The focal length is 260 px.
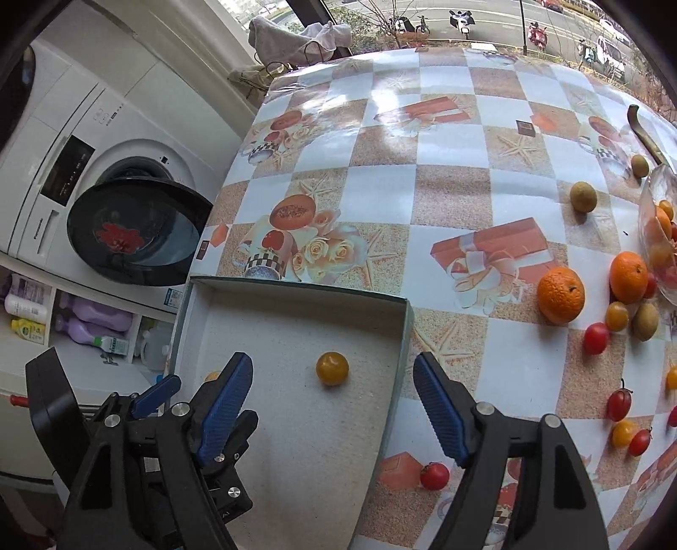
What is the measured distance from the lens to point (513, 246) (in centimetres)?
15.5

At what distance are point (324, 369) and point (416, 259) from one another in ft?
0.337

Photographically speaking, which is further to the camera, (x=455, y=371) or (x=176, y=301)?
(x=176, y=301)

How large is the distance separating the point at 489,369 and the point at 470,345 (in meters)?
0.021

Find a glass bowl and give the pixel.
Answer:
[649, 212]

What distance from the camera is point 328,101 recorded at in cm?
28.5

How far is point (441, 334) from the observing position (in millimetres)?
163

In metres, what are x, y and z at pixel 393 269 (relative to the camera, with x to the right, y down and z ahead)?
(0.046, -0.014, 0.190)

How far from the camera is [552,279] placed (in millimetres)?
117

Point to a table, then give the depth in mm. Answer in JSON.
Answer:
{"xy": [381, 178], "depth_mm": 216}

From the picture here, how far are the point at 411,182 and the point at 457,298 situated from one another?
0.350 ft

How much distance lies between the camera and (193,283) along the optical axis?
0.779ft

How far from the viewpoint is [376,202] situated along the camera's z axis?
0.211 meters

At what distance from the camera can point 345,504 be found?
0.483 feet

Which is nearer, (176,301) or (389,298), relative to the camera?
(389,298)

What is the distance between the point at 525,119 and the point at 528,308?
20.0 cm

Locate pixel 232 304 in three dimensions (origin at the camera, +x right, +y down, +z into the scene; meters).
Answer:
(-0.098, 0.015, 0.243)

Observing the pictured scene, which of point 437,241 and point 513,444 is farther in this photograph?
point 437,241

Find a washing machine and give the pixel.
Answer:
[106,140]

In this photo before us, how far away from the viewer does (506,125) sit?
0.176 m
